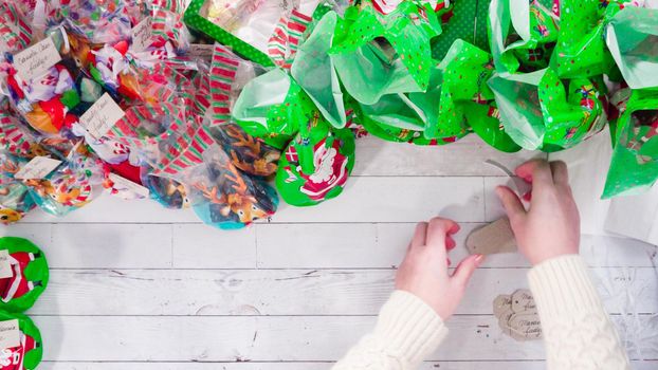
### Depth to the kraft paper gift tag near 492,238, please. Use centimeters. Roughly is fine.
144 cm.

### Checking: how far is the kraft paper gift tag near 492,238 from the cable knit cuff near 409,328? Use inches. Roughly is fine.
9 in.

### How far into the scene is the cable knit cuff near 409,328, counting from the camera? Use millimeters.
1313 mm.

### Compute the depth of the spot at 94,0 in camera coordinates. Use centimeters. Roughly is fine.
133 cm.

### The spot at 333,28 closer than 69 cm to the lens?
No.

